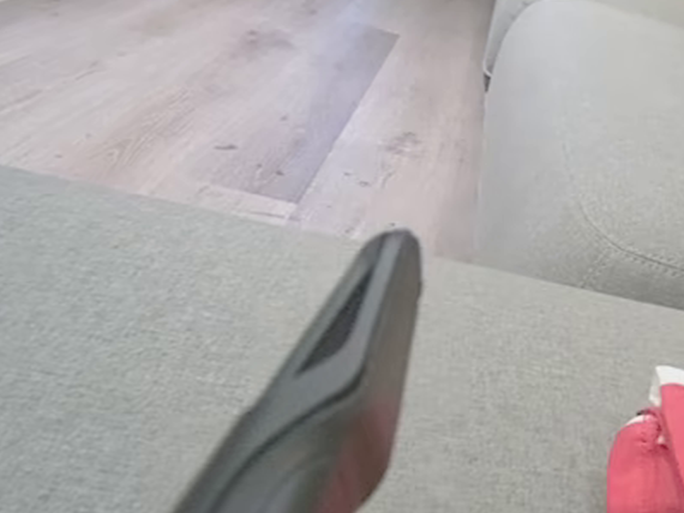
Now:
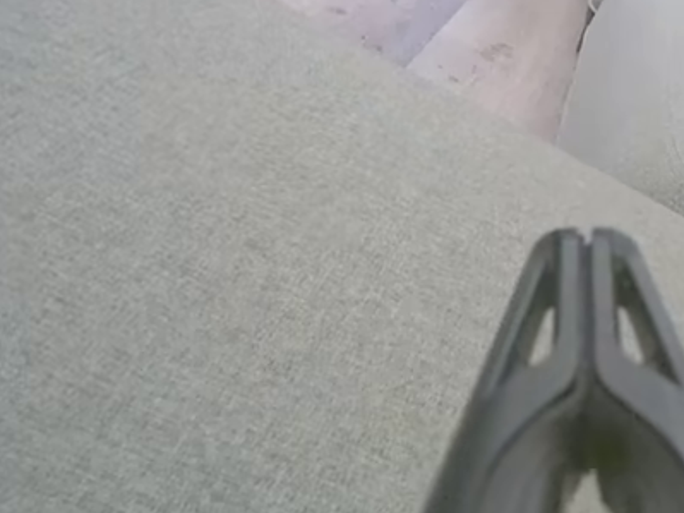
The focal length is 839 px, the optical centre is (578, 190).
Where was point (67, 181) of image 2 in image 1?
out of view
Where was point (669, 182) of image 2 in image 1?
[582, 250]
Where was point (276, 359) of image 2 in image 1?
out of view
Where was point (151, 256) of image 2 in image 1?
out of view
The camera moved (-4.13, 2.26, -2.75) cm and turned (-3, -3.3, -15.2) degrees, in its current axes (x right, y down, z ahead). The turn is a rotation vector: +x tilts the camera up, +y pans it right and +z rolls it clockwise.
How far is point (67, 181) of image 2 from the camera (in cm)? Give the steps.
In image 1: out of view, so can't triangulate
Estimated depth ≈ 23.9 cm
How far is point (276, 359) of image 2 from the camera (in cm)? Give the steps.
In image 1: out of view, so can't triangulate
Estimated depth ≈ 22.3 cm
